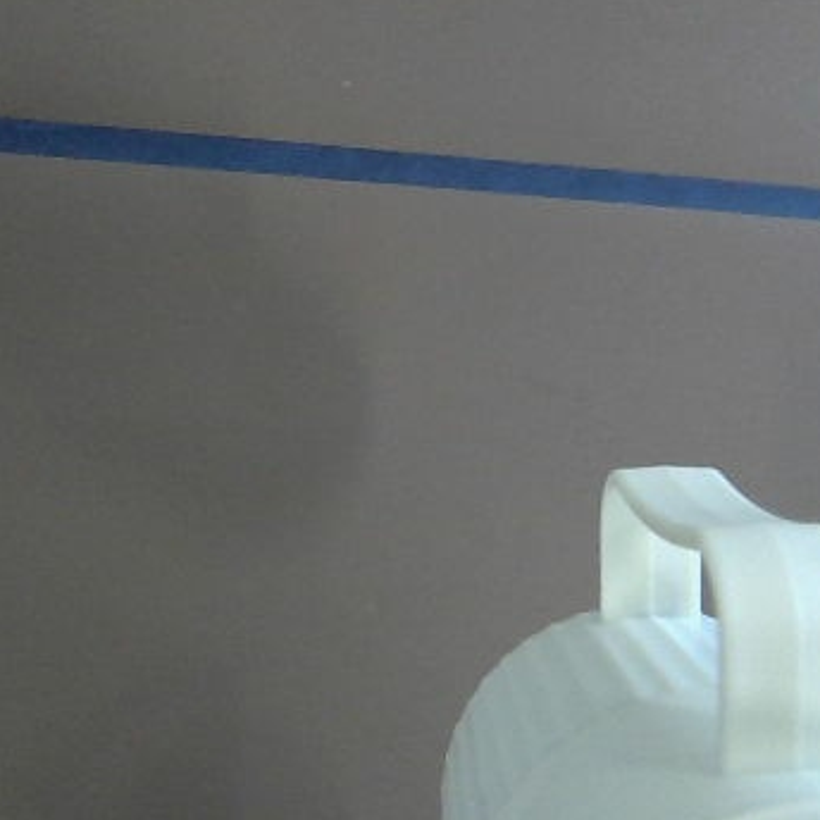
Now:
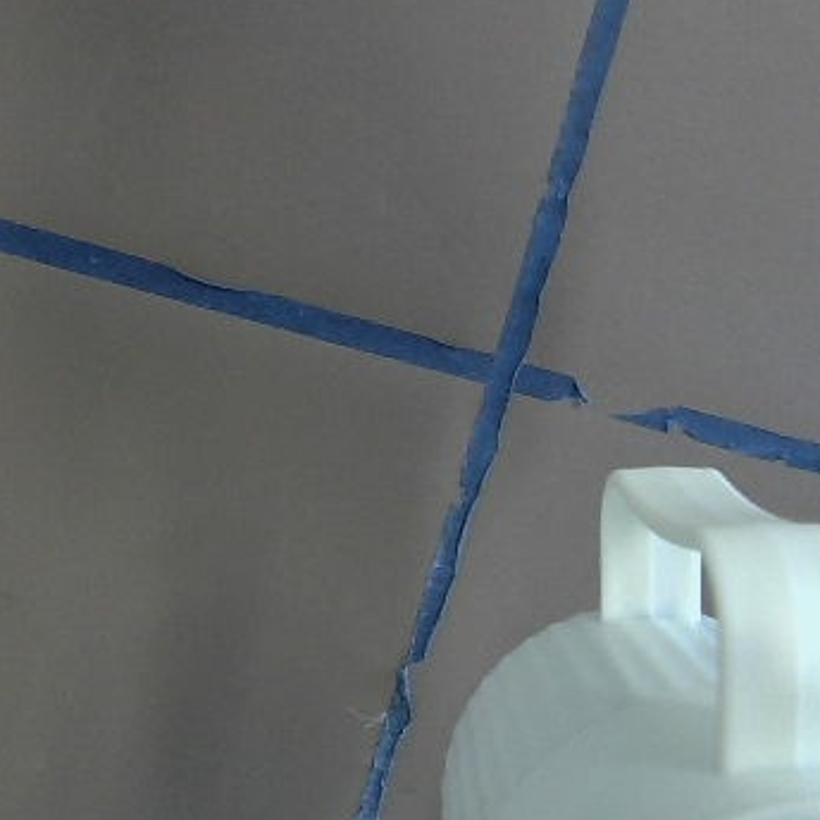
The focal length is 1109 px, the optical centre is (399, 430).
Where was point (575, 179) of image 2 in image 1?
out of view
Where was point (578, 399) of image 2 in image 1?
out of view
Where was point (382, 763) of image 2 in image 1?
out of view
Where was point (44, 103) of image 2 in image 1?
[729, 59]
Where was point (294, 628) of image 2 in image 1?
out of view
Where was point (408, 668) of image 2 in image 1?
out of view
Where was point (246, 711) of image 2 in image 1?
out of view
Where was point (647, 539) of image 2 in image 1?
moved
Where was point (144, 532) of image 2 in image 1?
out of view
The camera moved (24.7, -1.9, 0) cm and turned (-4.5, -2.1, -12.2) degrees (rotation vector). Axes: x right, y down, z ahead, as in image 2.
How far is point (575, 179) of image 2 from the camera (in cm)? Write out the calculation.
Same point in image 1: out of view, so can't triangulate
Depth ~ 35.0 cm
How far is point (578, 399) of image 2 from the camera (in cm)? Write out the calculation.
Same point in image 1: out of view, so can't triangulate
Depth ~ 36.4 cm
